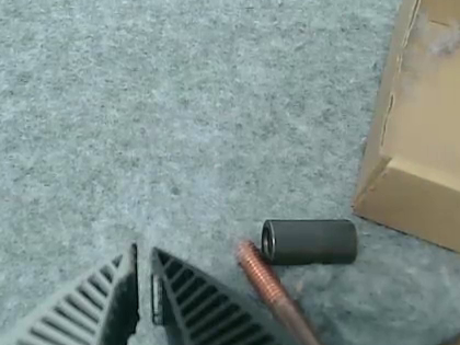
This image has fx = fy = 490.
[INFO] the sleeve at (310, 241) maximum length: 1.4 inches
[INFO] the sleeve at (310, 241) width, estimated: 0.7 inches
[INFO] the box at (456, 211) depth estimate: 7.4 inches
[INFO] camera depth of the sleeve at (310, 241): 7.4 inches
